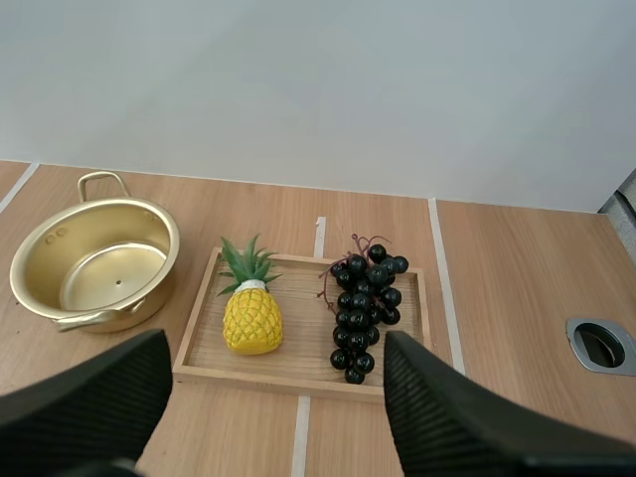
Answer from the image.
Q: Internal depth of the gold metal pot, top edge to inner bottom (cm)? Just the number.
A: 6.9
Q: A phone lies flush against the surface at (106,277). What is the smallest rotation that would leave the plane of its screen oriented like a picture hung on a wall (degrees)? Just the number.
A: 85
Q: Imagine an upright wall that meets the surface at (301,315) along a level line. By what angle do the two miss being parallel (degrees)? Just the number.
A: 90
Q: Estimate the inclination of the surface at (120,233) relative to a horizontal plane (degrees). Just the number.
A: 85
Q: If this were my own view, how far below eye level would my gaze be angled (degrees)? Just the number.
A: 50
